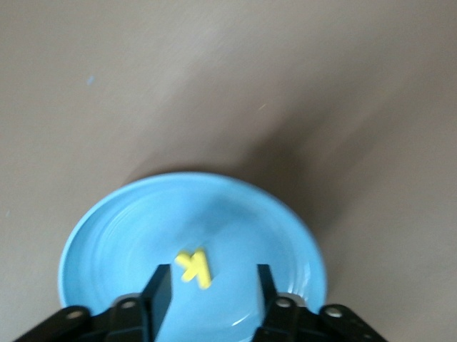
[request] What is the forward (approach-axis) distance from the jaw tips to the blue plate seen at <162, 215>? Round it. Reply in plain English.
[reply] The remaining forward travel before the fingers are even with the blue plate seen at <162, 215> is 0.04 meters.
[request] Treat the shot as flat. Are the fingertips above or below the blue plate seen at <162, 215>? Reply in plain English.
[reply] In the shot, the fingertips are below the blue plate seen at <162, 215>.
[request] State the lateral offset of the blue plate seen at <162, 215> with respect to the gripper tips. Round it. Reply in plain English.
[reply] The left/right gap between the gripper fingers and the blue plate seen at <162, 215> measures 0.04 meters left.
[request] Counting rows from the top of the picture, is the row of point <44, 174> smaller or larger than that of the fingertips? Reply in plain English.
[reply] The row number is smaller for point <44, 174>.
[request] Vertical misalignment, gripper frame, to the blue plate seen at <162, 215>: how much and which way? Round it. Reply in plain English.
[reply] In the eye-in-hand camera, the up/down gap between the gripper's aim and the blue plate seen at <162, 215> is 0.03 meters up.
